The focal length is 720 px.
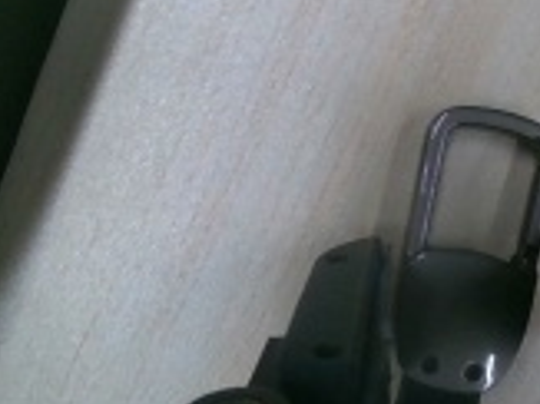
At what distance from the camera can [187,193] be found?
115 mm

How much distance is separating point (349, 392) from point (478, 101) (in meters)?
0.058

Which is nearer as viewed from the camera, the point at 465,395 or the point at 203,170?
the point at 465,395

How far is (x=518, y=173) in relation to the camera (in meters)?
0.110

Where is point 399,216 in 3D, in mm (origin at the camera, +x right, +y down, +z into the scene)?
(20, 2, 112)

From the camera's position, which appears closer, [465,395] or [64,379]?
[465,395]

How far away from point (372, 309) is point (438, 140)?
3.6 centimetres

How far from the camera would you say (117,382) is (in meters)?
0.119

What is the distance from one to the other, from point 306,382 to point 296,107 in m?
0.052

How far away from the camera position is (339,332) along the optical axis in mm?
76

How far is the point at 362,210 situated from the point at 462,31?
0.103ft

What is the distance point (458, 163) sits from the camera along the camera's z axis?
110 millimetres

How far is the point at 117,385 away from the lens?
0.119m

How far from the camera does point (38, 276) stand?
0.118 metres

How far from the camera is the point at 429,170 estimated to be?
10.8cm

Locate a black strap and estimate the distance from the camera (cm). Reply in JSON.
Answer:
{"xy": [465, 286], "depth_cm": 9.1}

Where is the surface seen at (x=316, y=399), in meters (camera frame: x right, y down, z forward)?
(0.005, 0.019, 0.070)
